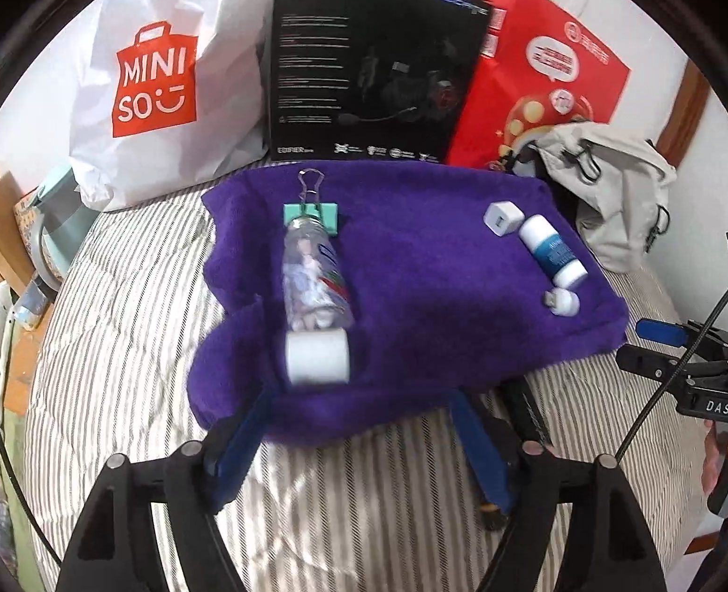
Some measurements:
Could you work out the distance between the white roll at x=317, y=359 and pixel x=464, y=380? A rough figure will do.
About 10 centimetres
Could you estimate how far the white roll at x=317, y=359 is from the camera? A rough figure will do.
About 14 centimetres
Could you estimate how far pixel x=421, y=479 is from the camera? A rough figure will do.
About 14 centimetres
Do you think pixel x=463, y=267 or pixel x=464, y=338 is closer to the camera?
Pixel x=464, y=338
